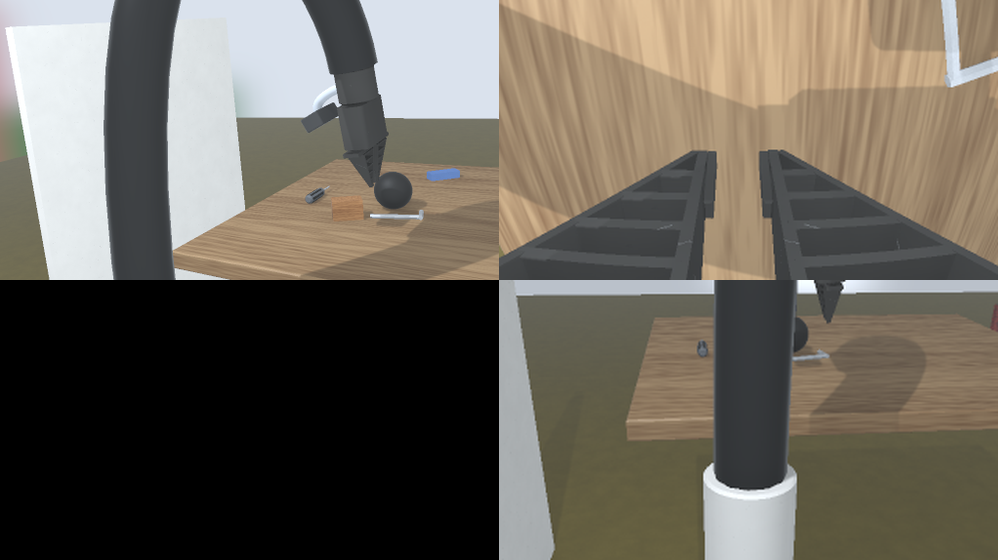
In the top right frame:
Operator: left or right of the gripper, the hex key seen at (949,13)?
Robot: The answer is right.
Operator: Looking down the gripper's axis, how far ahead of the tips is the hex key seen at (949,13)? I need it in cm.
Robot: The hex key seen at (949,13): 9.2 centimetres.
